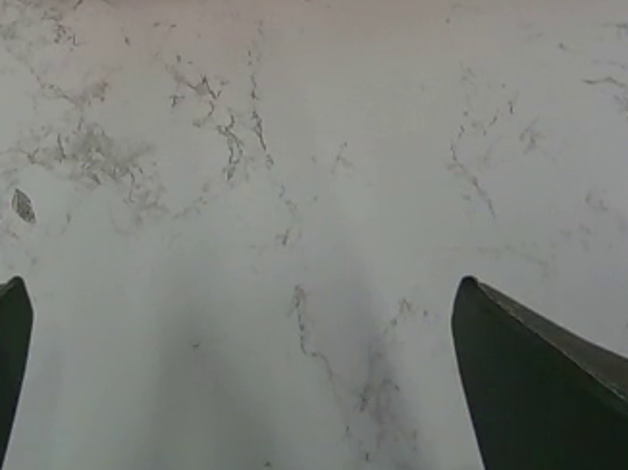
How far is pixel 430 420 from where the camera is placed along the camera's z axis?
0.210m

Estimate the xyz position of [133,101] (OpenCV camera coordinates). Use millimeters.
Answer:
(-62, -46, 254)

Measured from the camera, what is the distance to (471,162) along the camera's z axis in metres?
0.252

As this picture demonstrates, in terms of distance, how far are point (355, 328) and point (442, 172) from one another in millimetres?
63

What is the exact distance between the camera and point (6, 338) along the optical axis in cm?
13.2

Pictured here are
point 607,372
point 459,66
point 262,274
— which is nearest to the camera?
point 607,372

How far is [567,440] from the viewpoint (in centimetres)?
10.4

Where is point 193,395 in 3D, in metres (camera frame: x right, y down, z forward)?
(-0.033, 0.044, 0.207)

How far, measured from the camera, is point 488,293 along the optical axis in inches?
5.53

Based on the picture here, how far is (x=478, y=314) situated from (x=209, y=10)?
0.597 feet

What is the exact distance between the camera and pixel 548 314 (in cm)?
22.8

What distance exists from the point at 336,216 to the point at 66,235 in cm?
8.4

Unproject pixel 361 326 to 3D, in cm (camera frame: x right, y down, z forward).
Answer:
(1.3, 2.6, 22.1)

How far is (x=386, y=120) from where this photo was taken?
0.258m

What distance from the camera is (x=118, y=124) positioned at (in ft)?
0.818

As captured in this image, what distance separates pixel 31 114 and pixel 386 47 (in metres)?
0.128

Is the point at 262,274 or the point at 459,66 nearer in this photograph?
the point at 262,274

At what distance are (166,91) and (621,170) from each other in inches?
6.09

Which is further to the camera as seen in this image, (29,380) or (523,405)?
(29,380)

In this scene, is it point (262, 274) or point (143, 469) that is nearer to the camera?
point (143, 469)

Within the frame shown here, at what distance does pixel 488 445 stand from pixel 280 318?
0.306 ft

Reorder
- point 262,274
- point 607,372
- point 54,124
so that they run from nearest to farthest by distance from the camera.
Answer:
point 607,372 < point 262,274 < point 54,124

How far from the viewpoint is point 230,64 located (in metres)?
0.265
